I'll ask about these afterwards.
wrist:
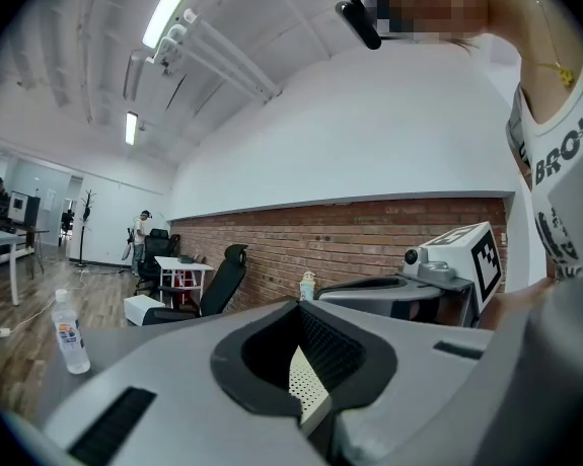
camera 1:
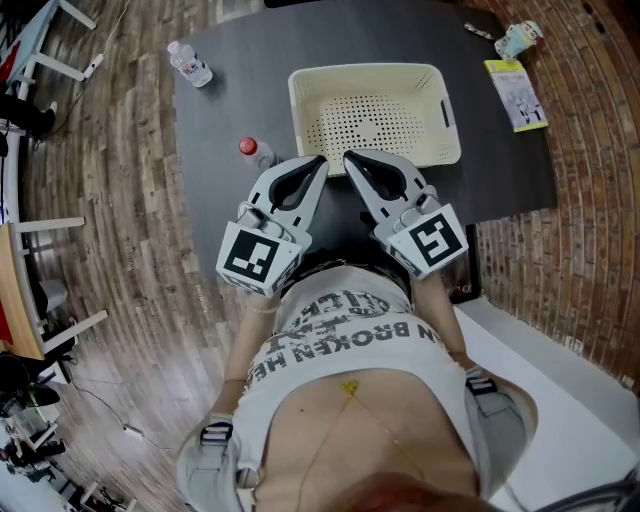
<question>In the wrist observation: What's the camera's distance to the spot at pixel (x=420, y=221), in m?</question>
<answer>0.69</answer>
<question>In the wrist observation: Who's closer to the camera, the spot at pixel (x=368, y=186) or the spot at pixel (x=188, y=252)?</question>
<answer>spot at pixel (x=368, y=186)</answer>
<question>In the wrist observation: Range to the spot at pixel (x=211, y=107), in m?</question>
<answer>1.92</answer>
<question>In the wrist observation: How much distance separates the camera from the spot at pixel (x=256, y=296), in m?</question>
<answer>1.31</answer>
